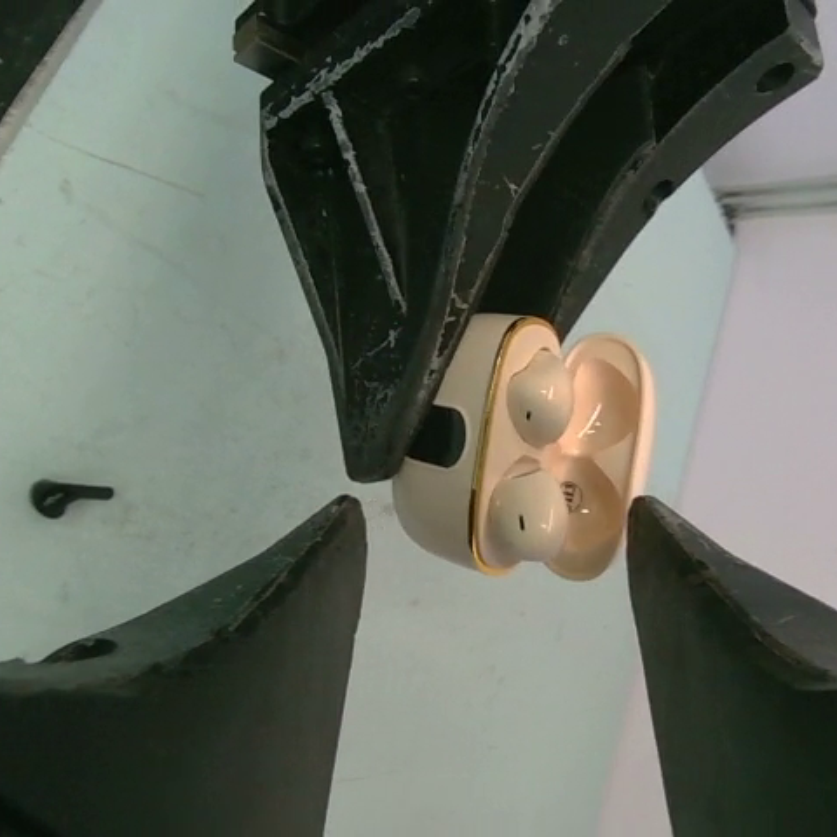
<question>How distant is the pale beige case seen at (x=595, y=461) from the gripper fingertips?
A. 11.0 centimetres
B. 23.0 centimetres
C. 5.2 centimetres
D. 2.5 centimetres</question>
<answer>D</answer>
